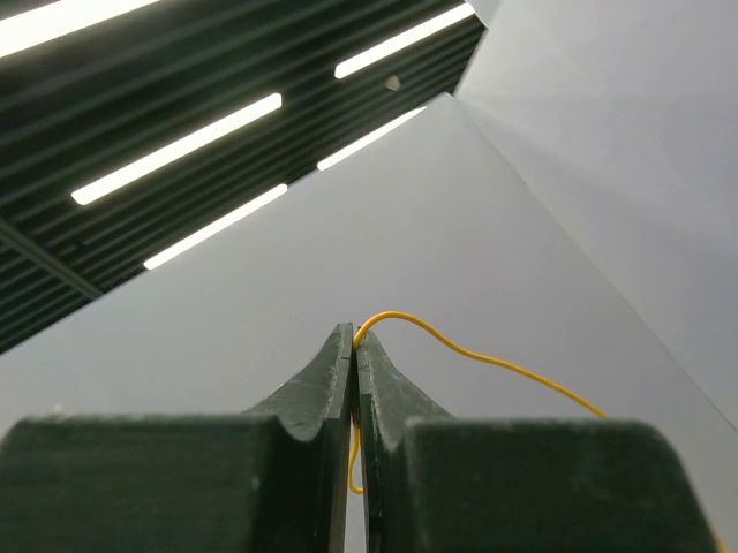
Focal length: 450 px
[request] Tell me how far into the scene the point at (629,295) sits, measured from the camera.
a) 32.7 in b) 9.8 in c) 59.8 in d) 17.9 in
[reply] a)
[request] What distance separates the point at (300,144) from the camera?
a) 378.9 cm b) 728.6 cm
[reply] a)
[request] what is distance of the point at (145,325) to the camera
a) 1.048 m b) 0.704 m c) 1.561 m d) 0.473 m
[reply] b)
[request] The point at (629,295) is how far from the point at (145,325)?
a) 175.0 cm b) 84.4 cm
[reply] b)
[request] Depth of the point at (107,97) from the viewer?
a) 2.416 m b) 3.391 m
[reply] a)
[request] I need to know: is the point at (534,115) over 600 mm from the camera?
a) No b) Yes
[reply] b)
